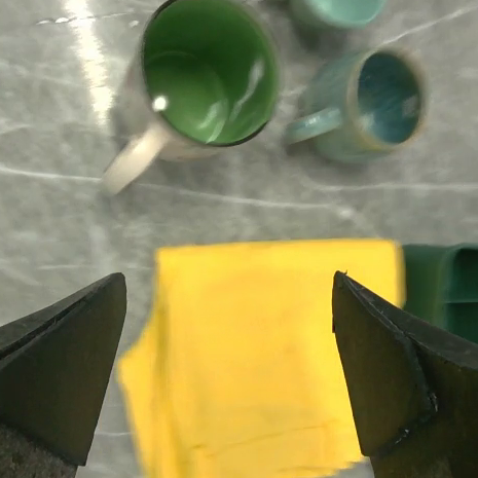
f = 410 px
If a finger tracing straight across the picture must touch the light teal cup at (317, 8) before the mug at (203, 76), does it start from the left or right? Right.
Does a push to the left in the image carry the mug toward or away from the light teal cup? Away from.
